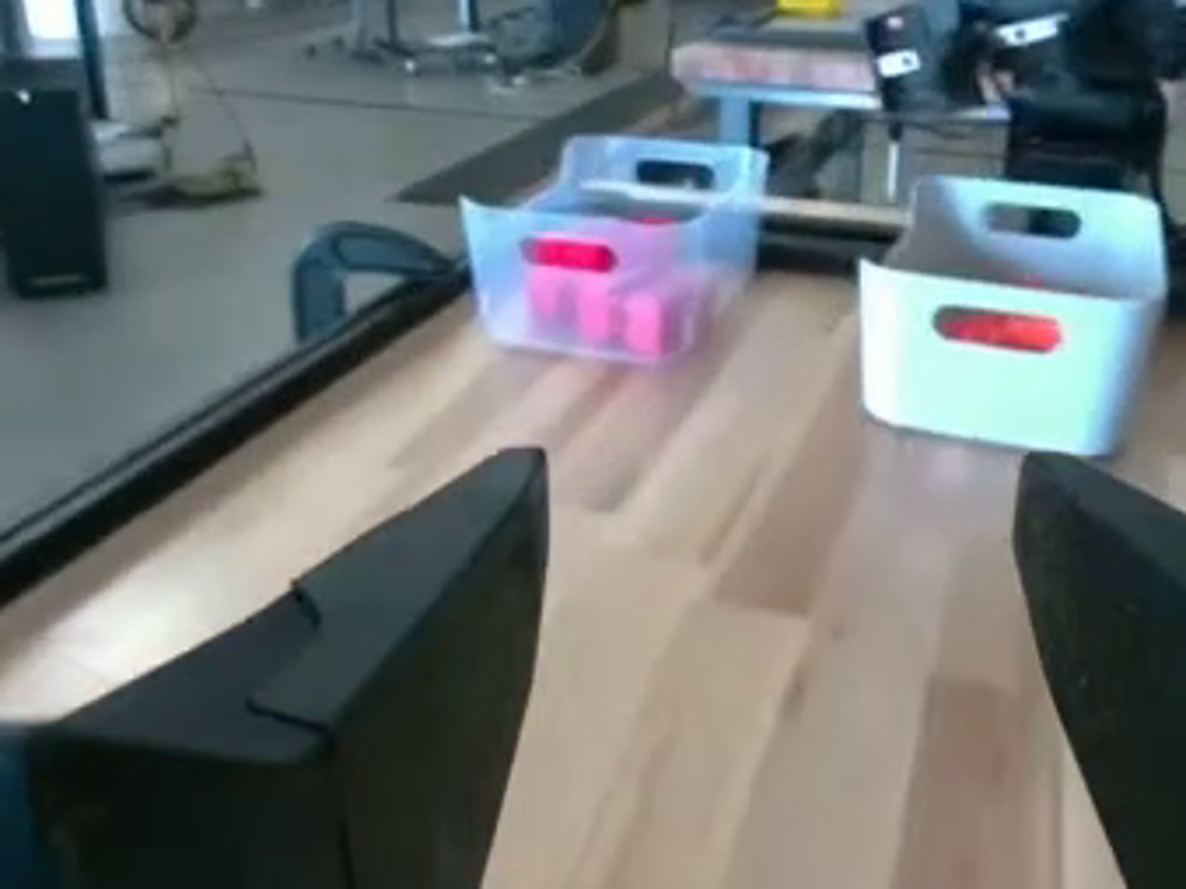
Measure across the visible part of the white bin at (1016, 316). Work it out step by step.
Actual span ≈ 13.1 cm
Edges: (858, 299), (1154, 329)
Span in pixels = √((1154 - 858)² + (329 - 299)²) = 298 px
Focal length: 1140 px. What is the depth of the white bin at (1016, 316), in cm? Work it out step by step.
Depth = focal length · actual span / span in pixels = 1140 · 13.1 / 298 = 50.1 cm
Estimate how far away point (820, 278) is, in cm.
75.0
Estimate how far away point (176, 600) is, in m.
0.401
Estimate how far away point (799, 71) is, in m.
1.799
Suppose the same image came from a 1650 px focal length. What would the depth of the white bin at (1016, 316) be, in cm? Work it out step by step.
Depth = focal length · actual span / span in pixels = 1650 · 13.1 / 298 = 72.5 cm
